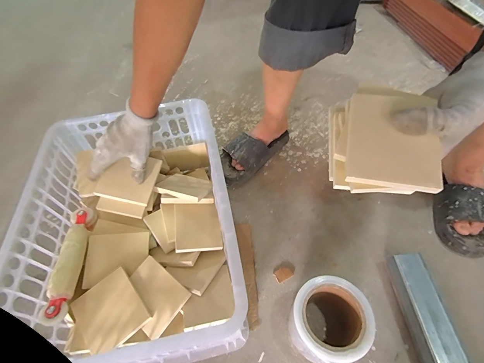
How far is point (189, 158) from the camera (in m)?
0.599
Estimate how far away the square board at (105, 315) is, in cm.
37.6
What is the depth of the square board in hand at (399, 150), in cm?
24.4
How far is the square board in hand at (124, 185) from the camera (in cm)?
47.2
